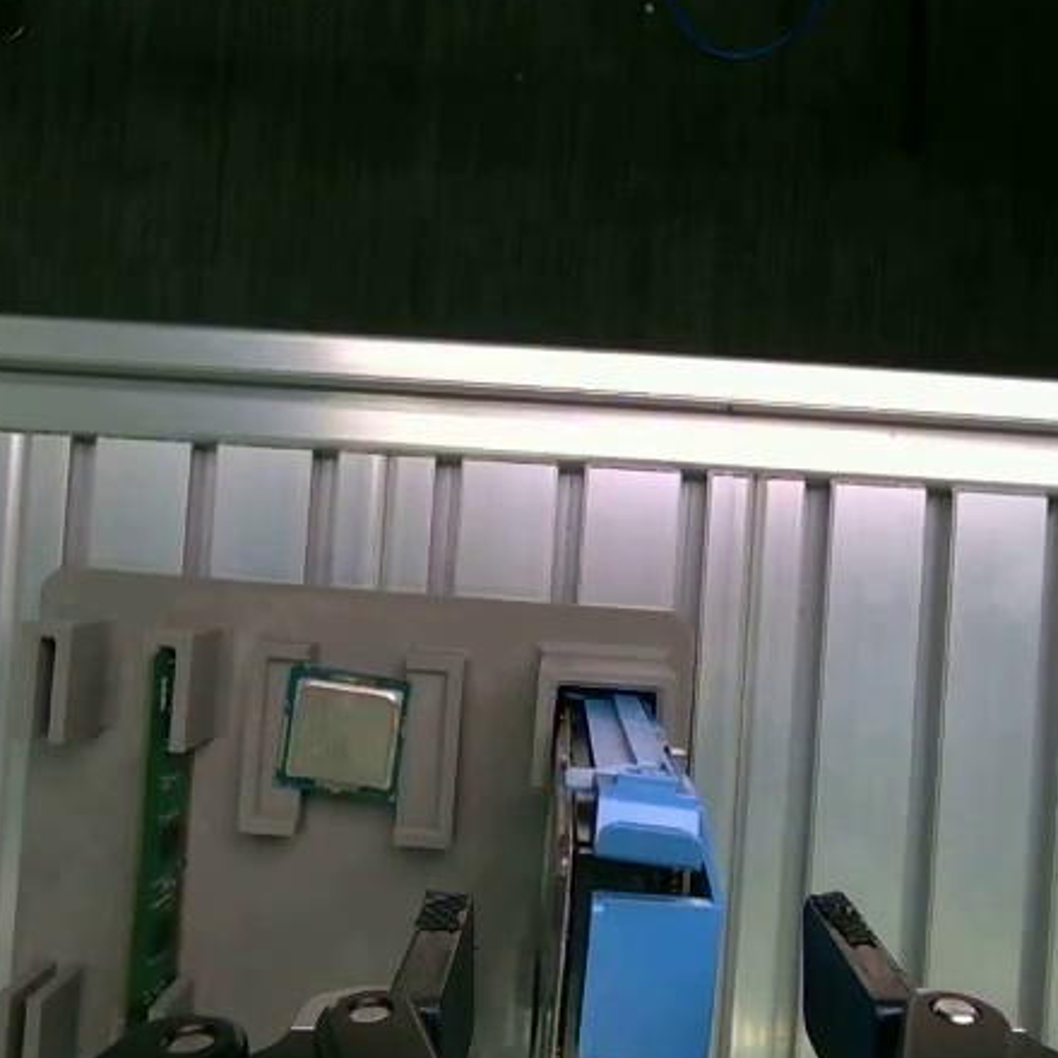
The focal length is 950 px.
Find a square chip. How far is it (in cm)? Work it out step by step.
Position in the image: (342, 741)
Edges: (335, 791), (350, 674)
Span in the image = sqrt((350 - 335)^2 + (791 - 674)^2) = 118 px
True span ≈ 3.5 cm
Distance = focal length * true span / span in the image = 950 * 3.5 / 118 = 28.2 cm
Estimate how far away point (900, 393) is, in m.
0.30
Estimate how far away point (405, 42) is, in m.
1.15
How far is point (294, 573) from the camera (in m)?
0.30
